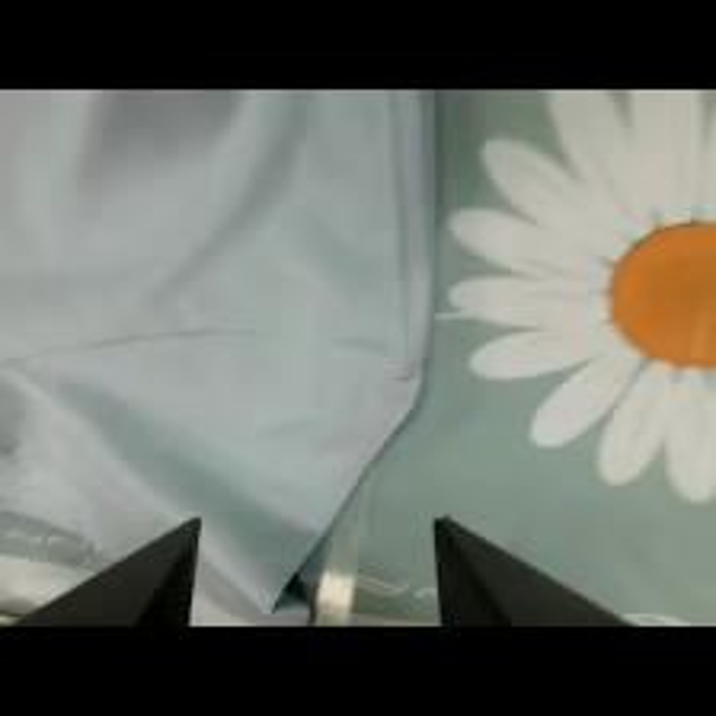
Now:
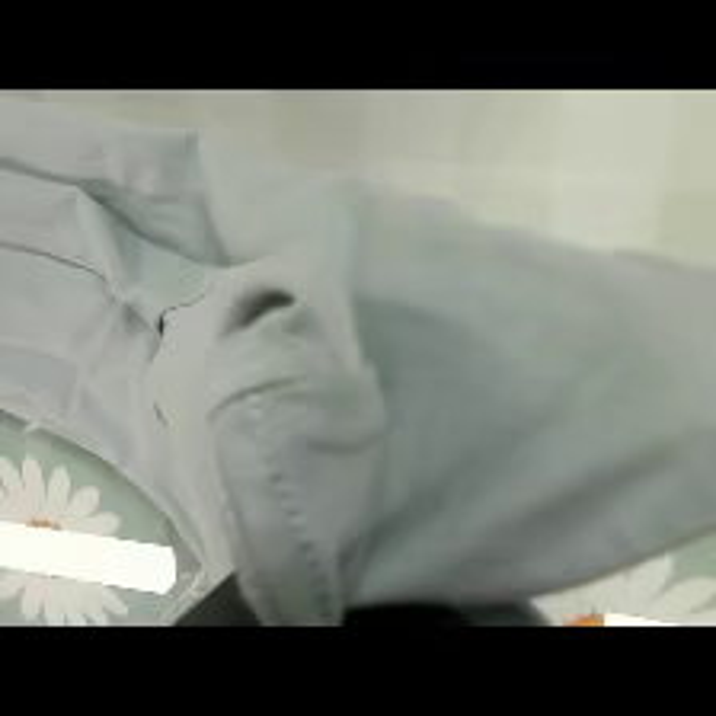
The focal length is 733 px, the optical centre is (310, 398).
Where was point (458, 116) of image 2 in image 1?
out of view
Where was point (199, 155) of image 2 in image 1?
out of view
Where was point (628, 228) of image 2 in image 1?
out of view
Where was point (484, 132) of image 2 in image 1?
out of view
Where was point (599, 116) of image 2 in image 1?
out of view
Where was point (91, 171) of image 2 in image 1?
out of view
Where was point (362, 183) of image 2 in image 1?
out of view
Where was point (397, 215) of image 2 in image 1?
out of view
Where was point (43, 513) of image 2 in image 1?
out of view
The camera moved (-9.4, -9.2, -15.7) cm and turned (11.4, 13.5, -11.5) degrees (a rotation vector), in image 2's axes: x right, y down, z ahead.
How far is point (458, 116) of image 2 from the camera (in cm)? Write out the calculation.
In image 1: out of view, so can't triangulate
Depth: about 30.8 cm
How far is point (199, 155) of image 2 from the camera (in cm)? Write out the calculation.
In image 1: out of view, so can't triangulate
Depth: about 34.8 cm
